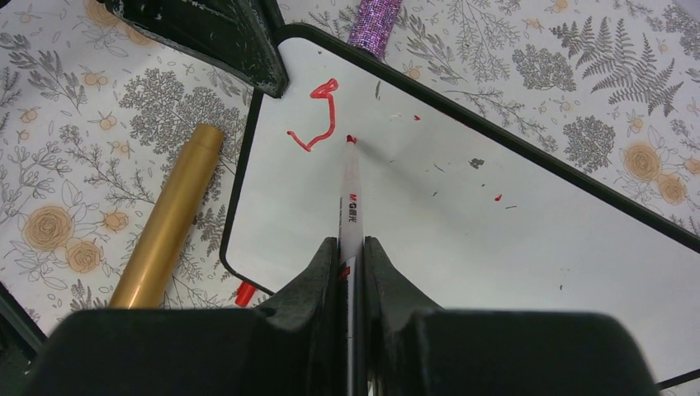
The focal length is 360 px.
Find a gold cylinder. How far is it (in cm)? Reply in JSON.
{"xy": [144, 280], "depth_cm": 27.9}
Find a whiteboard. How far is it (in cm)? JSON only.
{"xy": [503, 241], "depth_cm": 19.9}
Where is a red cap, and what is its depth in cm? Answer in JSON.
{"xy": [246, 289], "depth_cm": 30.8}
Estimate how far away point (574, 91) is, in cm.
37.6
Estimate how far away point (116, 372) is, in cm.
3.1
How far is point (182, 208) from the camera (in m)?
0.30
